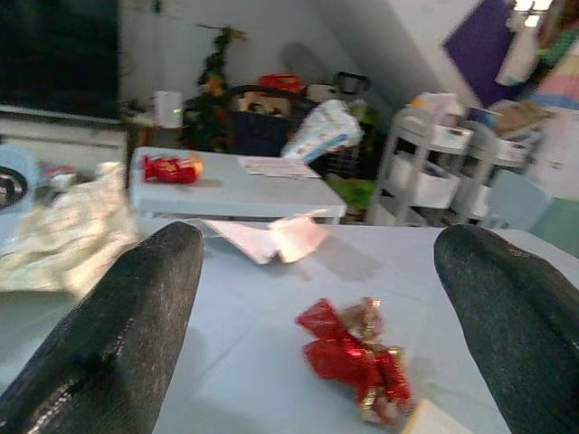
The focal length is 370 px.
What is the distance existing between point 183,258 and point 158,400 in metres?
0.029

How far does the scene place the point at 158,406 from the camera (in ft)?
0.239

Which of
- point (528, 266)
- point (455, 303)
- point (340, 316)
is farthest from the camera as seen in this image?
point (340, 316)

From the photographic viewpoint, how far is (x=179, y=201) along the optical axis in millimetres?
1058

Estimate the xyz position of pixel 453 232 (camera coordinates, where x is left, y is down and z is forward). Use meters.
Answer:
(-0.044, 0.005, 0.097)

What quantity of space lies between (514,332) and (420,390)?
212mm

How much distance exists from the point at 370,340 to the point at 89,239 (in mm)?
210

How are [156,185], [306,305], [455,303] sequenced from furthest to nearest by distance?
[156,185]
[306,305]
[455,303]

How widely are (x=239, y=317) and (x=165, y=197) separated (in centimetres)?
85.3

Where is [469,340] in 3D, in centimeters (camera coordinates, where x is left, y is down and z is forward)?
(-4.4, 3.1, 8.8)

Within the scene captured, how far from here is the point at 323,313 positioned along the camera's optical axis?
0.254 metres

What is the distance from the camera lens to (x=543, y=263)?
7.4 centimetres

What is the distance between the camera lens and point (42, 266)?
241 mm

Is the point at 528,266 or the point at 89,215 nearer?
the point at 528,266

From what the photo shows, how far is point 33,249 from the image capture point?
0.268 metres

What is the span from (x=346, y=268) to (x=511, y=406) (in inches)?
12.52

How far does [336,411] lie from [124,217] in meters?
0.219

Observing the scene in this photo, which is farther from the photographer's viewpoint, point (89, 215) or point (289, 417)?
point (89, 215)

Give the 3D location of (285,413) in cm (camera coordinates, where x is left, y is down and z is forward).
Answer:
(0.2, 11.7, 21.3)

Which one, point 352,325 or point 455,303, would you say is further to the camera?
point 352,325

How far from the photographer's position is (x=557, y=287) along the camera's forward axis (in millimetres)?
67

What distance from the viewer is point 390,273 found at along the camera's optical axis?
39.7 centimetres

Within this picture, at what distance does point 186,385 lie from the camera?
0.216 metres
